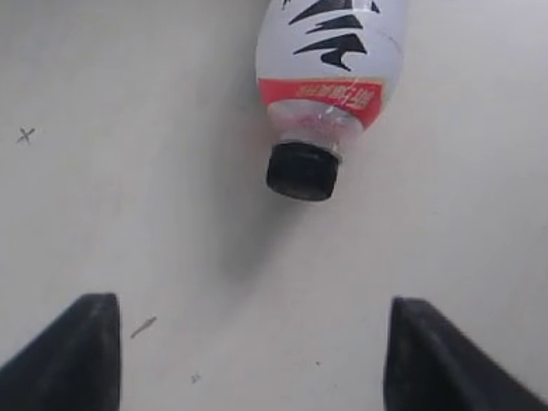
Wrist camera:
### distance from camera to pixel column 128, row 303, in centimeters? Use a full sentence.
The z-distance from the camera to pixel column 128, row 303 is 32 cm.

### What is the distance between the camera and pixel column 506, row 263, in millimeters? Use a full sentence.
From the viewpoint of this photo, pixel column 506, row 263 is 345 mm away.

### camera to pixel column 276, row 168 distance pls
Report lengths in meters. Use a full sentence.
Pixel column 276, row 168 is at a depth of 0.30 m.

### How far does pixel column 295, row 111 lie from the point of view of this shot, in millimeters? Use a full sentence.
In camera coordinates, pixel column 295, row 111 has a depth of 295 mm.

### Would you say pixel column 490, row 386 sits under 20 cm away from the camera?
yes

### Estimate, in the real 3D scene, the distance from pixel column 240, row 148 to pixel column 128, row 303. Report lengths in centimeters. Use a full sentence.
Measured point to point, pixel column 240, row 148 and pixel column 128, row 303 are 9 cm apart.

